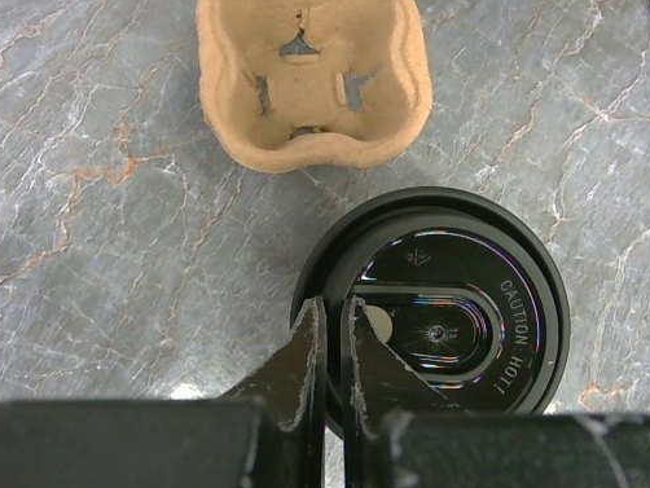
farther object (the spot at <642, 356> | the spot at <377, 289>): the spot at <642, 356>
camera-nearest of the spot at <488, 102> and the spot at <228, 3>: the spot at <228, 3>
direct distance the spot at <228, 3>–the spot at <488, 102>: 14.9cm
the spot at <321, 34> z-depth: 26.6cm
camera range to the spot at <123, 106>: 26.0cm
range to the spot at <8, 181>: 25.0cm
measured distance the spot at <642, 356> to the spot at <123, 106>: 31.2cm
